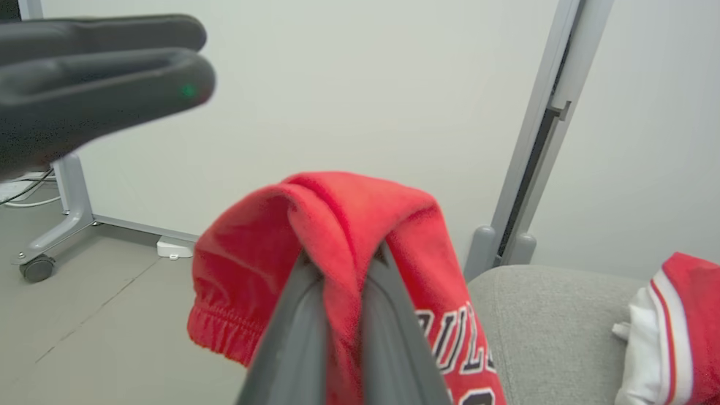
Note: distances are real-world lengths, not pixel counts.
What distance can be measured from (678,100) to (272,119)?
699 millimetres

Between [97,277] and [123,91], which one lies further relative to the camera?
[97,277]

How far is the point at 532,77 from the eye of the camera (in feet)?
1.94

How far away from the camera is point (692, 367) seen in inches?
8.97

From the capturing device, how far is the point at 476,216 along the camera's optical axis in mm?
724

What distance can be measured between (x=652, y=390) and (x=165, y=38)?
1.083ft

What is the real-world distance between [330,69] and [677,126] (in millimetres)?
592

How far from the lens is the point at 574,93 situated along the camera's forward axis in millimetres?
592

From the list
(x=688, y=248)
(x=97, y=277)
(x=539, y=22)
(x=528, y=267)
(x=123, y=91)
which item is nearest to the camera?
(x=123, y=91)

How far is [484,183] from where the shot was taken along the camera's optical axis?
2.262 ft

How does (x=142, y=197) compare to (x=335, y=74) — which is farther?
(x=142, y=197)

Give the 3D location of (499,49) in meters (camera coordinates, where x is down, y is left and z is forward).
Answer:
(-0.250, -0.227, 0.581)

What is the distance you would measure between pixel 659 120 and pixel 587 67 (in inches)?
6.09

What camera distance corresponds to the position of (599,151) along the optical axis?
0.63 meters

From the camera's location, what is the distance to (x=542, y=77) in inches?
23.24

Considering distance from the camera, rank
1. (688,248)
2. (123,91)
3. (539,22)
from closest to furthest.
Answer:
(123,91) < (539,22) < (688,248)

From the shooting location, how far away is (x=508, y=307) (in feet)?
1.23

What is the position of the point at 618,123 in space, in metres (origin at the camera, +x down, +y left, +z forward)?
(-0.132, -0.434, 0.601)

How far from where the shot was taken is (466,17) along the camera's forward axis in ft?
1.86

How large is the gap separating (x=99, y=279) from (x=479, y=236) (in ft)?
2.78

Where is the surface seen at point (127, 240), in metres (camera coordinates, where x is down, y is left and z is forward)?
(0.102, 0.618, 0.924)

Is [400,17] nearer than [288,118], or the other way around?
[400,17]

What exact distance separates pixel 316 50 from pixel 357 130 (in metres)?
0.16
